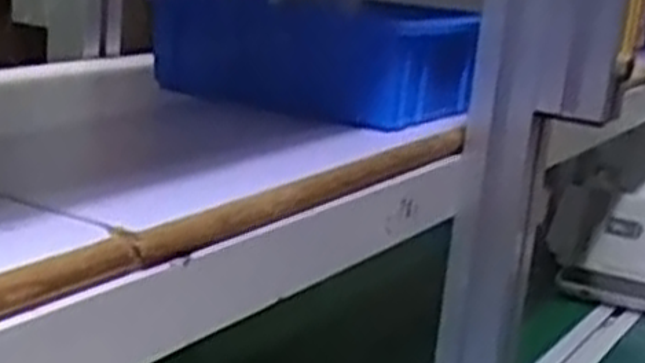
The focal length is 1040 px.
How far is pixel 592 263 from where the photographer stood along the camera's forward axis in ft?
3.637

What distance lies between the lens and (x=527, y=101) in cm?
59.7

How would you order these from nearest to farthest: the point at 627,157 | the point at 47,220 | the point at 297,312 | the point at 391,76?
the point at 47,220
the point at 391,76
the point at 297,312
the point at 627,157

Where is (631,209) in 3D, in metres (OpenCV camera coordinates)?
(0.325, 0.030, 1.114)

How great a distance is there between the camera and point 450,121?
0.628m

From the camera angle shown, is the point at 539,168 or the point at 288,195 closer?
the point at 288,195

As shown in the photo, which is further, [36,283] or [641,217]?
[641,217]

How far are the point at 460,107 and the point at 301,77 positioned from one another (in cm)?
9.8

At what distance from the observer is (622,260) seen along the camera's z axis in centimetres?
109.6

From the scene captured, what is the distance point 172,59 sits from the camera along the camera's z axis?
0.659 meters

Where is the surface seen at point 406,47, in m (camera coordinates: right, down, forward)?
(0.045, -0.073, 0.570)

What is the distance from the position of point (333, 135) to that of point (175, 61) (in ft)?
0.391

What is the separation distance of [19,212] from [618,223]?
0.838 metres

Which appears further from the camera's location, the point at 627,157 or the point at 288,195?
the point at 627,157

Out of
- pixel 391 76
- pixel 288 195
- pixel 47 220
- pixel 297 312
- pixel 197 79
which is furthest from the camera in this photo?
pixel 297 312

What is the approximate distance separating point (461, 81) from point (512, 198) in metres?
0.075

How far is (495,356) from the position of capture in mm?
655

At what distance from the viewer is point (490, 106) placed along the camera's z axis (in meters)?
0.612

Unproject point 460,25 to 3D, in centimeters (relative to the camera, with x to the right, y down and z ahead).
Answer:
(7.9, -8.9, 60.3)

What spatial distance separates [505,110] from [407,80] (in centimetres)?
6.4

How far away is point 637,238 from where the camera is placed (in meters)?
1.095

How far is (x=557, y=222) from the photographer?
1128 mm

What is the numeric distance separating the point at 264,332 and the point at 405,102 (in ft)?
1.317
